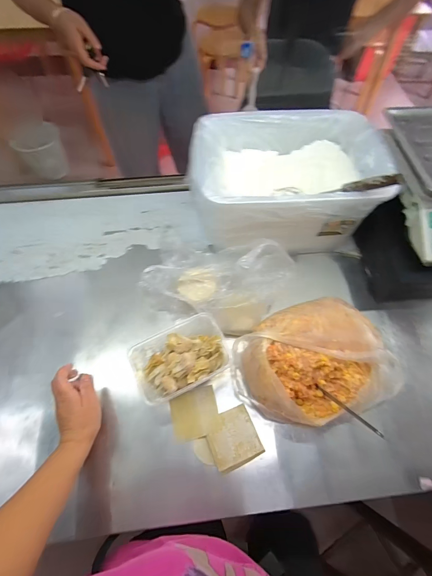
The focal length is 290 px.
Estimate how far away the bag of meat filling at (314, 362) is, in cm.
51.6
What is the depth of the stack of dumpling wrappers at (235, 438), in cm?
49.6
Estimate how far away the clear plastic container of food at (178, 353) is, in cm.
53.1
